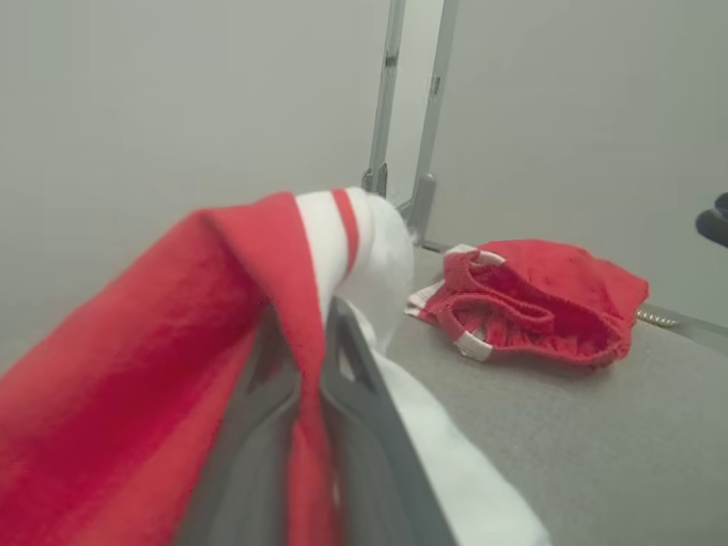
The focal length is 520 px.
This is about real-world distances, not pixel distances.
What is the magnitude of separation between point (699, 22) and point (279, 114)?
2.352ft

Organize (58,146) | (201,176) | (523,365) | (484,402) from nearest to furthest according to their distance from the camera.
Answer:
(484,402), (523,365), (58,146), (201,176)

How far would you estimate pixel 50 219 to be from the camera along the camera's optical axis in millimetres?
636

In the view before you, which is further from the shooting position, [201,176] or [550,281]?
[201,176]

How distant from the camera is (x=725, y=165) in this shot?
3.099 ft

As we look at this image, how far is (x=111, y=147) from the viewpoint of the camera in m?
0.676

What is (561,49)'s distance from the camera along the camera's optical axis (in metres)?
1.006

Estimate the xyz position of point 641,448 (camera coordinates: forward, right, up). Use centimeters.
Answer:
(33.8, 17.2, -10.9)

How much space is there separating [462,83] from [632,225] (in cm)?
44.2

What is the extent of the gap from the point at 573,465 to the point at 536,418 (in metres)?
0.038

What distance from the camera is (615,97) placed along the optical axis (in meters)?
0.991

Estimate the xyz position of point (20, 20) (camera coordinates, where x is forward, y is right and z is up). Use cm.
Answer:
(53.0, -37.2, 27.5)

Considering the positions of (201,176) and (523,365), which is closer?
(523,365)

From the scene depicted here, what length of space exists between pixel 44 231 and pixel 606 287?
0.636 m

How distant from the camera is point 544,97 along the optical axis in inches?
41.37

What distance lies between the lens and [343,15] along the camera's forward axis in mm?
1022

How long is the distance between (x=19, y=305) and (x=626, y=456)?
0.684 m

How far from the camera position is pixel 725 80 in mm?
902

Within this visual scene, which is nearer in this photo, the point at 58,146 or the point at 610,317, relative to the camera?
the point at 610,317

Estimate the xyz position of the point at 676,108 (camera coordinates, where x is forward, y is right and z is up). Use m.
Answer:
(0.949, 0.540, 0.287)

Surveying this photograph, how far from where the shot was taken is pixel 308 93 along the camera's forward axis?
1.009m

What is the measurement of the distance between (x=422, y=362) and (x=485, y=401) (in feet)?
0.165

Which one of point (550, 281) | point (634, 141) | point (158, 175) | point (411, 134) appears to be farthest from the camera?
point (411, 134)
